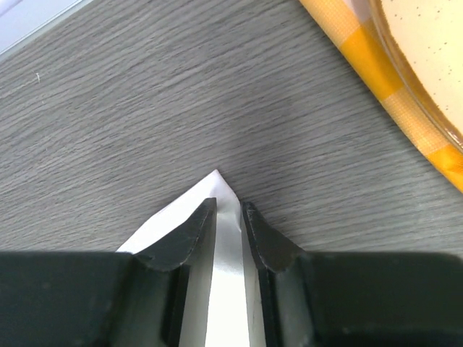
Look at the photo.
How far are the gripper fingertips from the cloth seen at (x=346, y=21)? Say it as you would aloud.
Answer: ten centimetres
